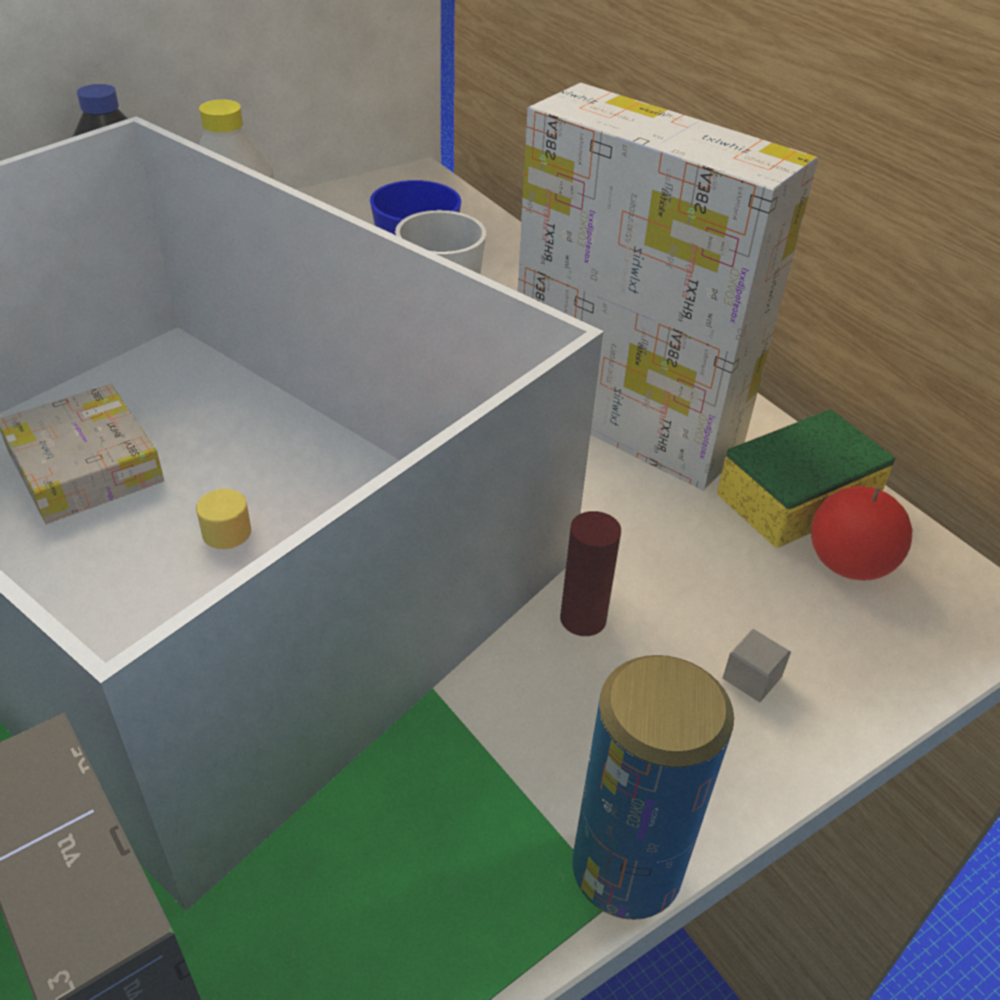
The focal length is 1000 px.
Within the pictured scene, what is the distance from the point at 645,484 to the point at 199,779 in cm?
37.8

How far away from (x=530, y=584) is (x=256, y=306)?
29.3 cm

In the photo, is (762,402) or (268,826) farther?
(762,402)

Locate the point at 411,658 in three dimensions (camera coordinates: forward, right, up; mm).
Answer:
(521, -46, -82)

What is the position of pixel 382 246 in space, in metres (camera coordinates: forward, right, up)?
(0.592, -0.069, 0.149)

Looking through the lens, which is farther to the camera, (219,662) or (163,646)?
(219,662)

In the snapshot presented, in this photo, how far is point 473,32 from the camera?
1.000 metres

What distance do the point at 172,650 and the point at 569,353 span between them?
0.800 feet

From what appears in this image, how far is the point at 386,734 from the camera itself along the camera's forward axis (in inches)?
21.05

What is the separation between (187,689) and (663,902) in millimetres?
234

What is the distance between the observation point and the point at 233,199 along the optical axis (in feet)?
2.186

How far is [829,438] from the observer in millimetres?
674

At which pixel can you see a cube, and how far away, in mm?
[756,665], 549 mm

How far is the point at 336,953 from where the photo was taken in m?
0.449

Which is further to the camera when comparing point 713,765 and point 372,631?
point 372,631

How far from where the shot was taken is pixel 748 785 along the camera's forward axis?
1.713 ft

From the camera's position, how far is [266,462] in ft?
2.263

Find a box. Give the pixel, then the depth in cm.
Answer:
(662,264), 61.4 cm

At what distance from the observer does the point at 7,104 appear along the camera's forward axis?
81.7 centimetres
